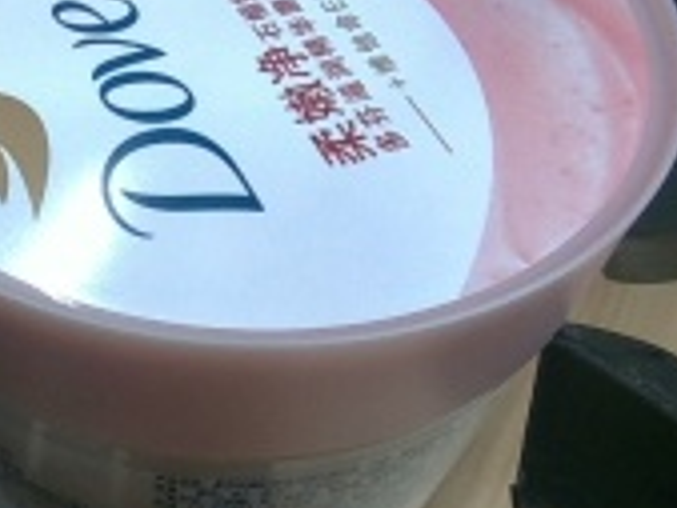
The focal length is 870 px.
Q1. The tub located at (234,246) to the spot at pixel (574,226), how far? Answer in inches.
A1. roughly 1.1 inches

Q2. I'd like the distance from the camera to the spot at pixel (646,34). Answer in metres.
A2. roughly 0.090 metres

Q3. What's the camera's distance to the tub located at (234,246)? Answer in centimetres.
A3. roughly 6.7 centimetres

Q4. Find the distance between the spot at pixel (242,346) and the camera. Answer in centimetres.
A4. roughly 6.2 centimetres

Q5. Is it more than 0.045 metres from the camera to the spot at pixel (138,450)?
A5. yes

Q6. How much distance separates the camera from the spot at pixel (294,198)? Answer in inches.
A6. roughly 2.8 inches

